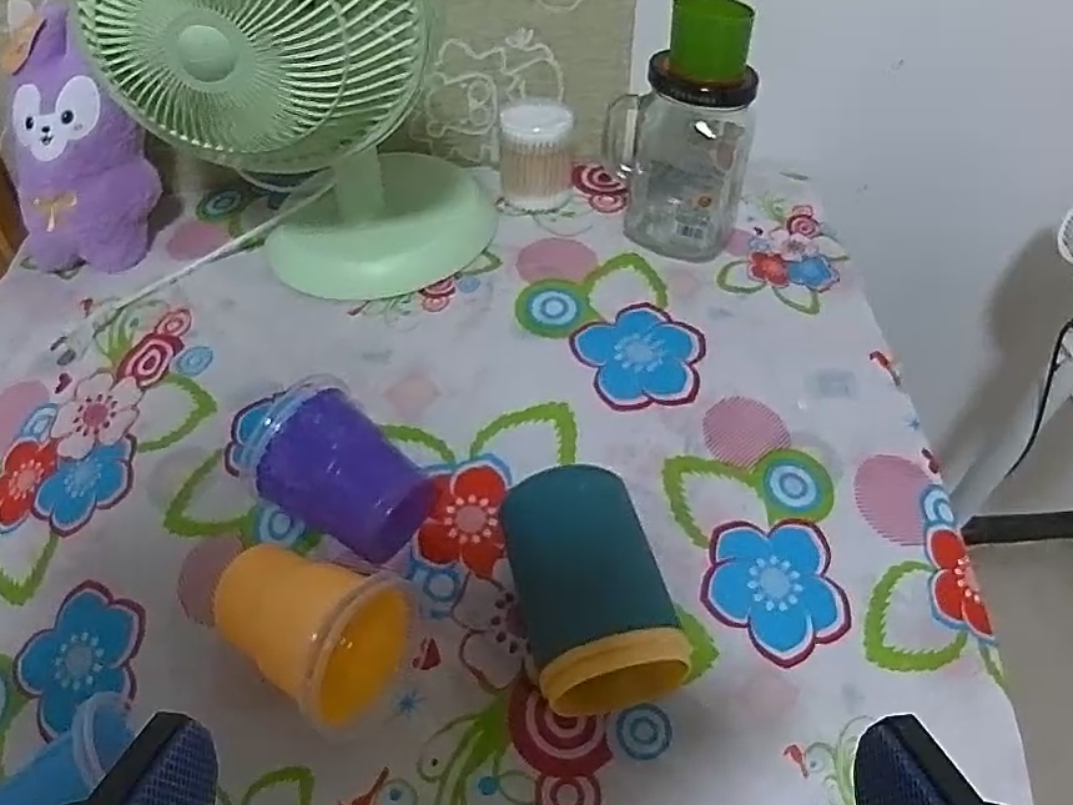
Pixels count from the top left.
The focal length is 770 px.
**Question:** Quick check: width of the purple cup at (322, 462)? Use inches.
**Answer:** For the purple cup at (322, 462), the width is 2.4 in.

